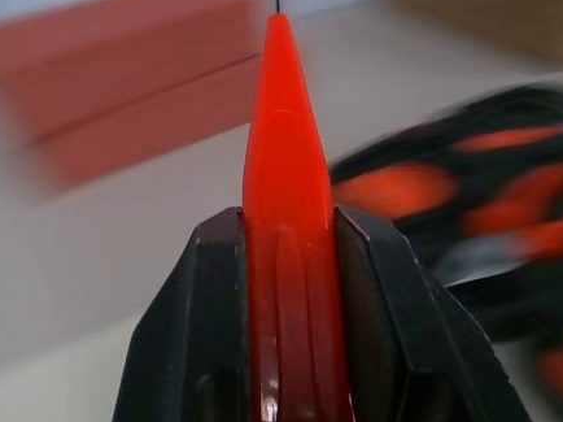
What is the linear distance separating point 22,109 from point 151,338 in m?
0.30

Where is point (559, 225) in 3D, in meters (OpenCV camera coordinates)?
(0.137, 0.007, 0.262)

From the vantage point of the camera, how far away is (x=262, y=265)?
8.2 cm

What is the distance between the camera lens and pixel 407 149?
319 millimetres

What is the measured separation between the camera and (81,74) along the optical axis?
30.9 centimetres

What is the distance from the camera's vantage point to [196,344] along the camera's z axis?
0.06 metres

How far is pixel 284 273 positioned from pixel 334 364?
0.02 m

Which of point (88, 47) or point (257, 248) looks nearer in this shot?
point (257, 248)

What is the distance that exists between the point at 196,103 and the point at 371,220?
302mm

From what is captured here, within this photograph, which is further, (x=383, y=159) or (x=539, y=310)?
(x=383, y=159)

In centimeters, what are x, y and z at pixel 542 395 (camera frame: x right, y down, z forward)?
(10.1, 7.2, 20.7)

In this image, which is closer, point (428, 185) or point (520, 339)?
point (520, 339)

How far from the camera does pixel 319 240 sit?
0.280ft

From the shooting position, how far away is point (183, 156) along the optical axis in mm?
391

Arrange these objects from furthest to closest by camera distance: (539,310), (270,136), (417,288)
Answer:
(539,310)
(270,136)
(417,288)

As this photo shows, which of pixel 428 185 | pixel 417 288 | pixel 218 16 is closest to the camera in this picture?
pixel 417 288

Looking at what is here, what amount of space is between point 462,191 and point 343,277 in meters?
0.22

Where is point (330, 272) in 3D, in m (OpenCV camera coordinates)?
(0.008, 0.010, 0.083)

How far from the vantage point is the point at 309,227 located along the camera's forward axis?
0.09 metres

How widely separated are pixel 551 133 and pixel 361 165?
0.406 feet

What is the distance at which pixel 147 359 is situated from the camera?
0.06 m

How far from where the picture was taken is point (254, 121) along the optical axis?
107 millimetres

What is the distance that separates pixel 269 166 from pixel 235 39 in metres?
0.29
